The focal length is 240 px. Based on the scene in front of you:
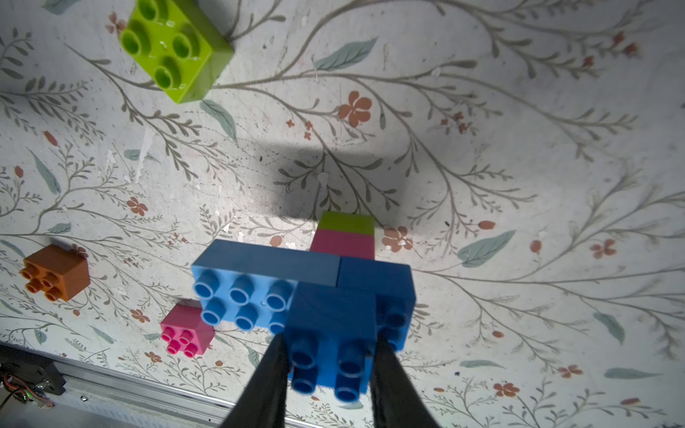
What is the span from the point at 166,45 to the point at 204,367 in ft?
0.91

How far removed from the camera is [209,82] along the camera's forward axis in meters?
0.12

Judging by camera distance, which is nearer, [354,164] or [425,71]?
[425,71]

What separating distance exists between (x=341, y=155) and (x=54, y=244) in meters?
0.26

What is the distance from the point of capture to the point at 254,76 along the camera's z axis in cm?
12.0

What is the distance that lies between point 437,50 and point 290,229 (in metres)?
0.12

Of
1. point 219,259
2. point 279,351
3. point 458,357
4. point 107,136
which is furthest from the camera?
point 458,357

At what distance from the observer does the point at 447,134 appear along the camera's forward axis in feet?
0.39

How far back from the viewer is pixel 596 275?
14.0cm

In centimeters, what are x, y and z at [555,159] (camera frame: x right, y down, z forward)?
(10.8, -2.2, 11.6)

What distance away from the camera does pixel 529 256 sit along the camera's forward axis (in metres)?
0.14

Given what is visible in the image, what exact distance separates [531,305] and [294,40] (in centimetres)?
20.2

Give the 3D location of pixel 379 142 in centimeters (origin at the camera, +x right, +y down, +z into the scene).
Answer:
(2.5, -3.3, 12.5)

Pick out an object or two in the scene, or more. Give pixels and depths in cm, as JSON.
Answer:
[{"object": "topmost dark blue brick", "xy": [330, 325], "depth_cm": 8.2}]

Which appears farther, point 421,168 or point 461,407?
point 461,407

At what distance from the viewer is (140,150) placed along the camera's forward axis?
0.15 metres

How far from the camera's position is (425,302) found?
168 millimetres

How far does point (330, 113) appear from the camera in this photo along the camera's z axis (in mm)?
123
